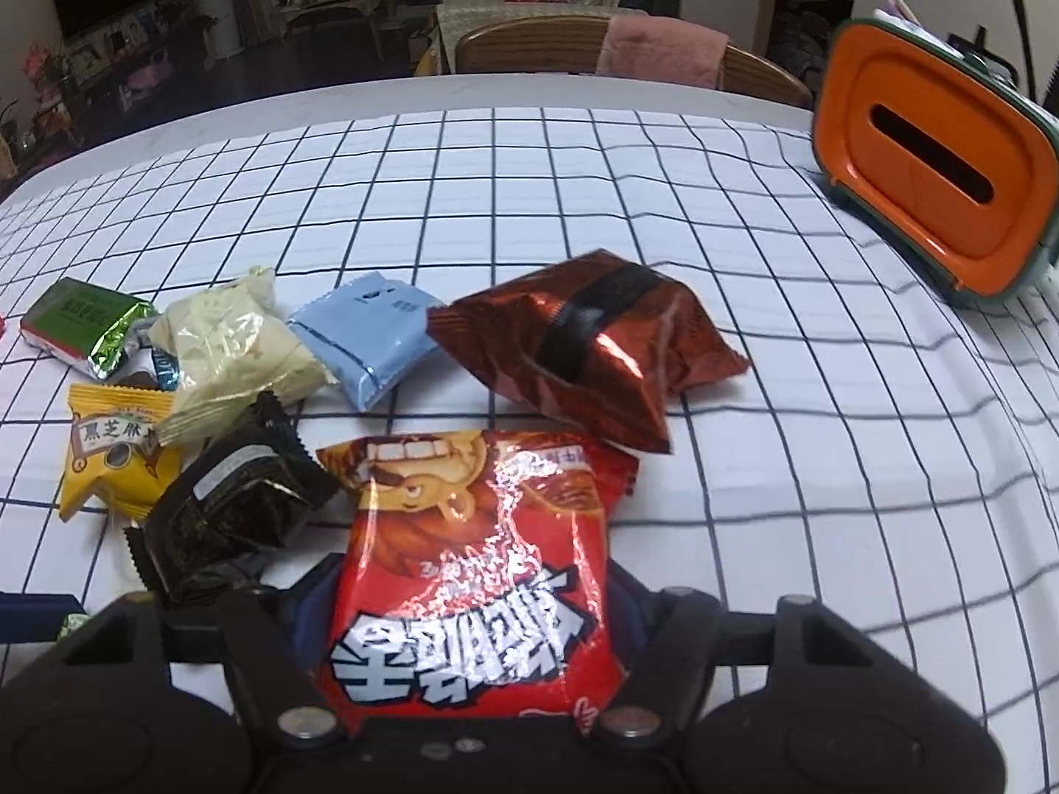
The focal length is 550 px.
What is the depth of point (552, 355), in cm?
15.4
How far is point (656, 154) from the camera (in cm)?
33.2
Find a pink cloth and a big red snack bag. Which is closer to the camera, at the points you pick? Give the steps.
Pink cloth: pixel (660, 57), depth ≈ 52.3 cm
Big red snack bag: pixel (475, 568), depth ≈ 12.5 cm
Compare the depths: 12.5 < 52.3
Closer to the camera: big red snack bag
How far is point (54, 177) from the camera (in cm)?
43.7
